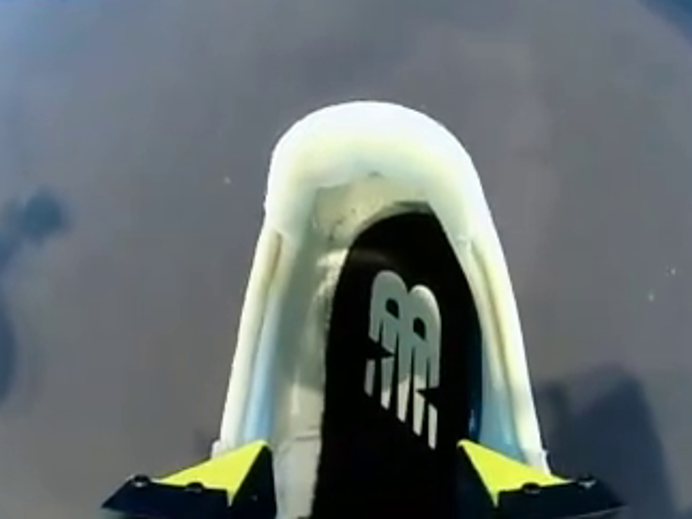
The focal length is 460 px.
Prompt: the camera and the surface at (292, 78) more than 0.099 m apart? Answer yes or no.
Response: yes

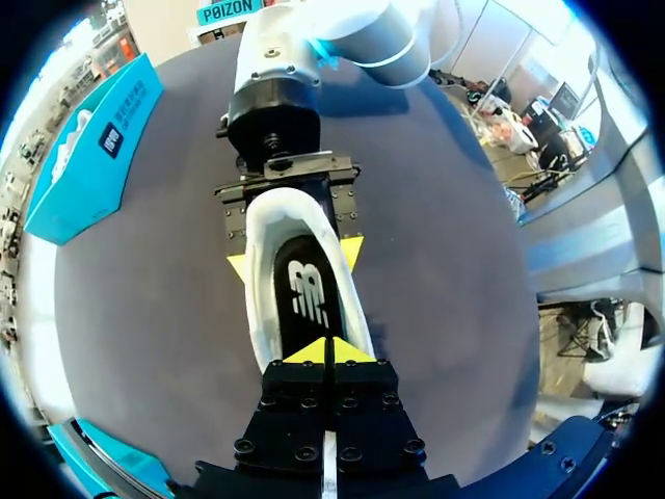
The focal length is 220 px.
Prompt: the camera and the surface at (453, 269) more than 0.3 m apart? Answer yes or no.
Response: no

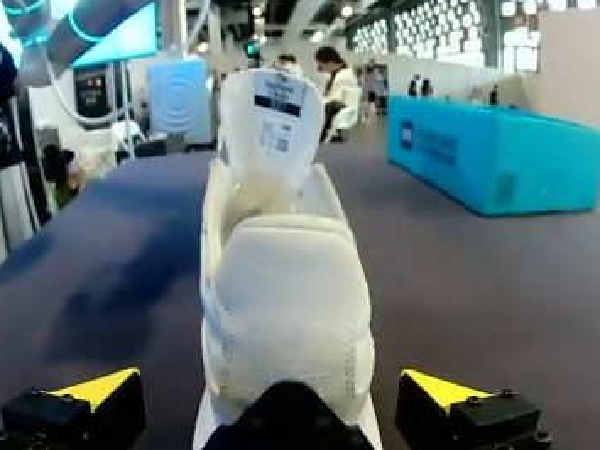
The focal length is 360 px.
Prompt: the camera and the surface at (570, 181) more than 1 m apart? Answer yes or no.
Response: no

